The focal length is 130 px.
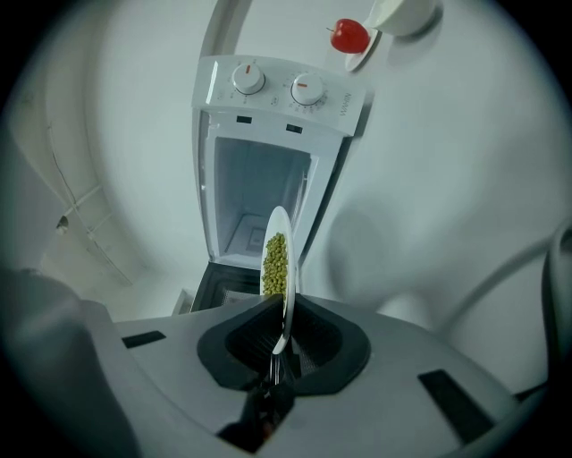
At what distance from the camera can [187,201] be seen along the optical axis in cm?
102.6

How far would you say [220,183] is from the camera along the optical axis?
24.8 cm

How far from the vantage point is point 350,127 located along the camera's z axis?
158 millimetres

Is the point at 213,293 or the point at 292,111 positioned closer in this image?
the point at 292,111

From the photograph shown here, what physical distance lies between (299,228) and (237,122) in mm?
229

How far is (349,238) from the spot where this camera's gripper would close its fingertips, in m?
0.128

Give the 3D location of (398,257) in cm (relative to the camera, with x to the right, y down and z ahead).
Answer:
(9.8, 2.6, 9.8)

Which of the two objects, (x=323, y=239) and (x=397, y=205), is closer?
(x=397, y=205)

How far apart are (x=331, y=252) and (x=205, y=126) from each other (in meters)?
0.301

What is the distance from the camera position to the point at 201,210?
25.2 centimetres

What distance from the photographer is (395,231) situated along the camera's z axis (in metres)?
0.106

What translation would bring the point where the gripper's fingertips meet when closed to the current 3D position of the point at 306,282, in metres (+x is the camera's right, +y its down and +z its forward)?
(0.055, 0.079, 0.208)

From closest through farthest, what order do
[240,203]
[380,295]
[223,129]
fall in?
[380,295] < [223,129] < [240,203]

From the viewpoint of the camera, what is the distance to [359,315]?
66mm

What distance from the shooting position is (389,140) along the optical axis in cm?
11.6

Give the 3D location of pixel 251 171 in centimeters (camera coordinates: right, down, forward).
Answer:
(-12.3, -20.2, 45.5)

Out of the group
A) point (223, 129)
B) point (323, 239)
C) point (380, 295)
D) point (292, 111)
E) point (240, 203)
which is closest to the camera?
point (380, 295)

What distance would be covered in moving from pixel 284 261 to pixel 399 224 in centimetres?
11.3

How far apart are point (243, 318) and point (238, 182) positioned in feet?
1.472

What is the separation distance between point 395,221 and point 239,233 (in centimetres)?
42.5

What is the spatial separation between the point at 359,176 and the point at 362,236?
0.086 m

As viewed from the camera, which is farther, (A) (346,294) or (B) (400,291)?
(A) (346,294)

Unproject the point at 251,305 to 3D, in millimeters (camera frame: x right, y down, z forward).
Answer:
(-23, 52, 82)

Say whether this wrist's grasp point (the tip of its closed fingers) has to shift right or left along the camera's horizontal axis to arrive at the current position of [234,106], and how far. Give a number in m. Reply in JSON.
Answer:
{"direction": "left", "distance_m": 0.063}

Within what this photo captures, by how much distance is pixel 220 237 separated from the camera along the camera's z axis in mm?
310

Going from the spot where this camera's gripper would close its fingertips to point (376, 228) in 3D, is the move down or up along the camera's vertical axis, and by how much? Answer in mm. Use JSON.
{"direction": "up", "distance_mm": 52}

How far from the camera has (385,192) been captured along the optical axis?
12.3 centimetres
